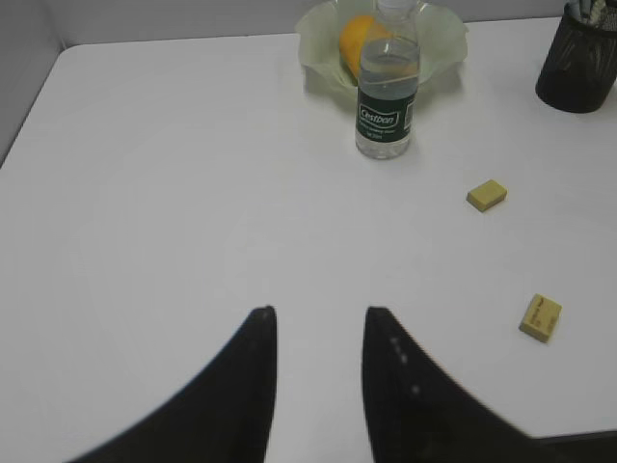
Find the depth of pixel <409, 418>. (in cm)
~7.3 cm.
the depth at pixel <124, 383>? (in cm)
~35.1 cm.
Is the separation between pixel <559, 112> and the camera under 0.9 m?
Yep.
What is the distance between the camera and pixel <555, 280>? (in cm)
~40.1 cm.
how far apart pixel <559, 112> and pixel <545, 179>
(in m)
~0.123 m.
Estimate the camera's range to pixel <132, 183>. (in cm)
~49.1 cm.
